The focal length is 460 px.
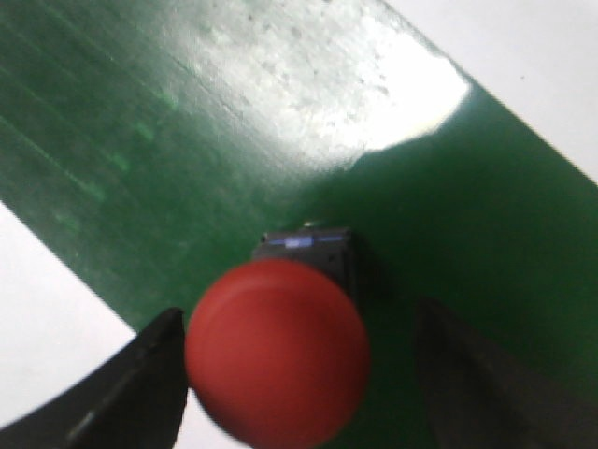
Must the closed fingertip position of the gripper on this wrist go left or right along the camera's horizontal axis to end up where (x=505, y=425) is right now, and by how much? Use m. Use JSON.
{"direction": "right", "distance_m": 0.028}

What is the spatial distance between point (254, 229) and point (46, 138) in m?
0.089

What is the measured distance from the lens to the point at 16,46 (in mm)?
179

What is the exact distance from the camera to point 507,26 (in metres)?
0.216

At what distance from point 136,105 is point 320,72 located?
2.75 inches

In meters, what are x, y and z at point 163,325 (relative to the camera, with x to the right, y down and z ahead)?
(-0.029, 0.024, 0.101)

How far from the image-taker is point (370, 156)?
16.0 centimetres

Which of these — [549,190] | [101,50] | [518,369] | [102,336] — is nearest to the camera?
[518,369]

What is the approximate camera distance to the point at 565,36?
0.699 ft

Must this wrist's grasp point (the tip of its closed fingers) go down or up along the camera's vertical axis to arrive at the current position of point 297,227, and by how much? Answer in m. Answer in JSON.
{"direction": "up", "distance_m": 0.027}

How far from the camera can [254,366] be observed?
0.084 m

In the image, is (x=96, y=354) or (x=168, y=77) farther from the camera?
(x=96, y=354)

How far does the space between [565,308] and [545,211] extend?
1.29 inches

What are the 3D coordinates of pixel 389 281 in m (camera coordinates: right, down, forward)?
(0.033, 0.024, 0.162)

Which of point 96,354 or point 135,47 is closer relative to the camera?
point 135,47

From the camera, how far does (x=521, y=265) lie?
0.508 feet

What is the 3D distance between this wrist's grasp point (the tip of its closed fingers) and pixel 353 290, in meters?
0.026

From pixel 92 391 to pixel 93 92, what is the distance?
0.131 m

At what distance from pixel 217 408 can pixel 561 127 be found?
203 millimetres

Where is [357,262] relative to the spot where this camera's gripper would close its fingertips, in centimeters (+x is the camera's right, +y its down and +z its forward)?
(1.9, -1.5, 4.7)

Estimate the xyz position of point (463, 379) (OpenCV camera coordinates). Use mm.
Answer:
(31, 31, 86)

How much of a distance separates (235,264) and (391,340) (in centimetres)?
6.3

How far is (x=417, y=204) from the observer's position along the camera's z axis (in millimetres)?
159

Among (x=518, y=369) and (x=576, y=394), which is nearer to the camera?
(x=518, y=369)

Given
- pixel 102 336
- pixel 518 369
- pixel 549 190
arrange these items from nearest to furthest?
1. pixel 518 369
2. pixel 549 190
3. pixel 102 336

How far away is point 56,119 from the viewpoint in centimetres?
17.9

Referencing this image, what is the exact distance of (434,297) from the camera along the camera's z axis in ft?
0.526
